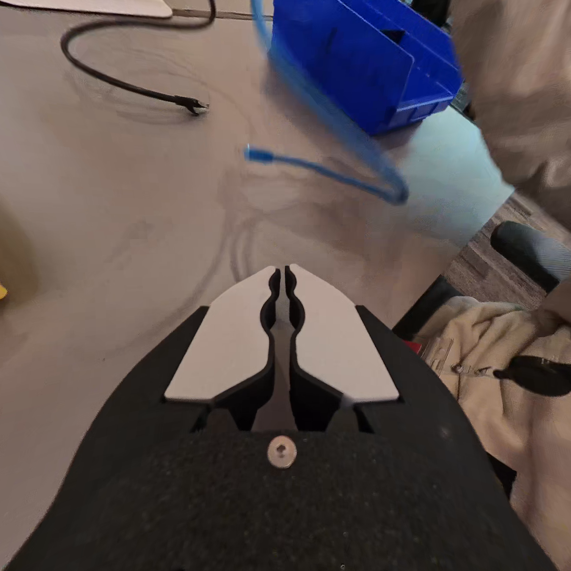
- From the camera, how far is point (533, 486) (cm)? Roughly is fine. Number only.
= 18
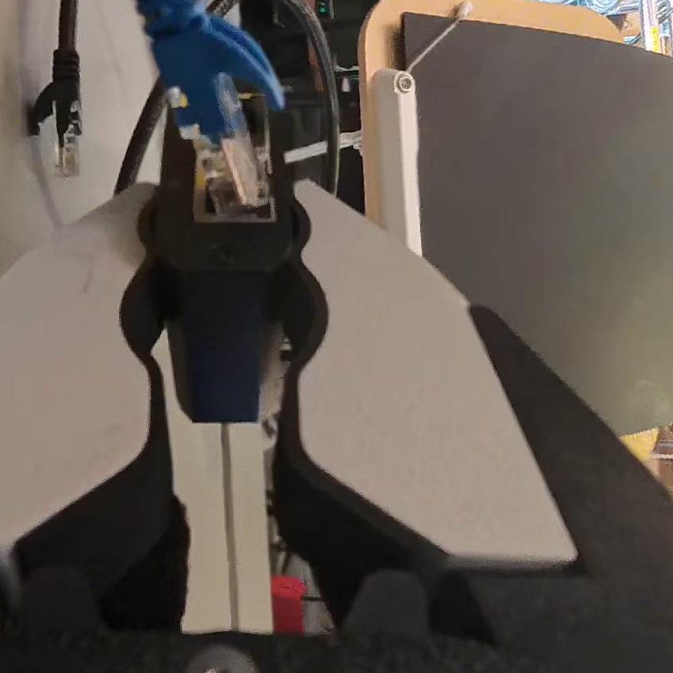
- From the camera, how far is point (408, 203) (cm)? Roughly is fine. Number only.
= 40
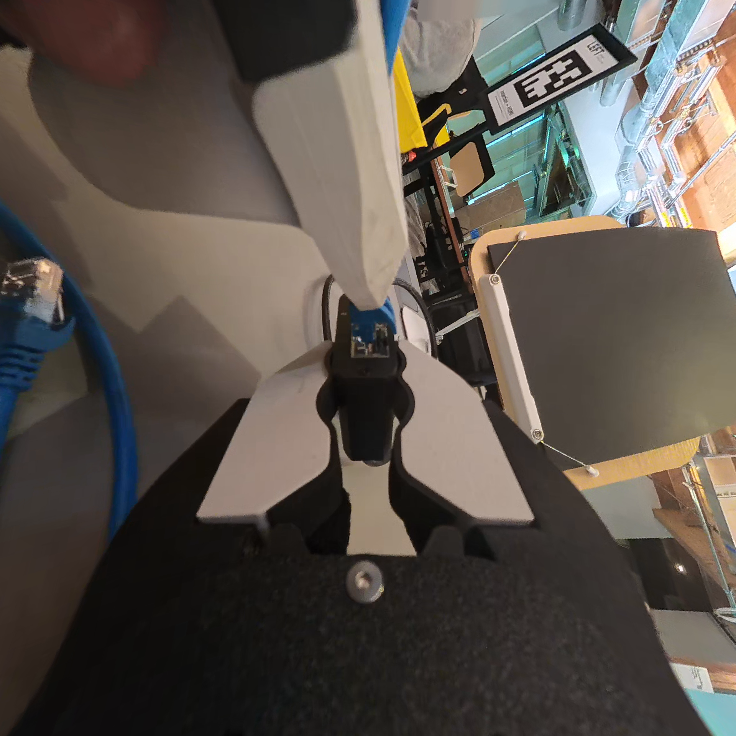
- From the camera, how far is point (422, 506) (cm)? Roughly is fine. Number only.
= 7
